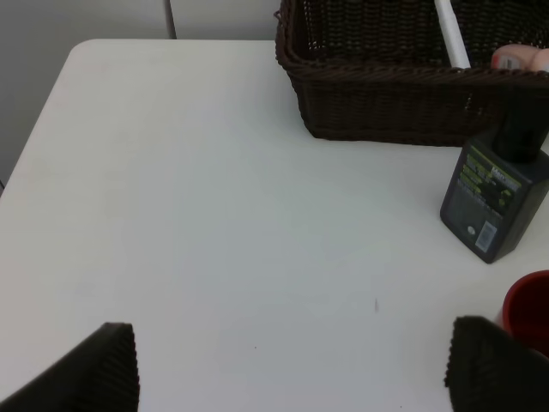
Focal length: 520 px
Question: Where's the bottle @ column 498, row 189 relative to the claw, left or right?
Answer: right

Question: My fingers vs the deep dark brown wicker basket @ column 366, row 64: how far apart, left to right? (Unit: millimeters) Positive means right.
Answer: 77

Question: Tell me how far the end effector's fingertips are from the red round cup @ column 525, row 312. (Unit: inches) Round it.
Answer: 12

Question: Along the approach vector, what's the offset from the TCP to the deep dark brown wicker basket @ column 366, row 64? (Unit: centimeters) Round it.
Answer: 38

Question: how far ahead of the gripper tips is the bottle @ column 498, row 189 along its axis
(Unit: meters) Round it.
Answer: 0.27

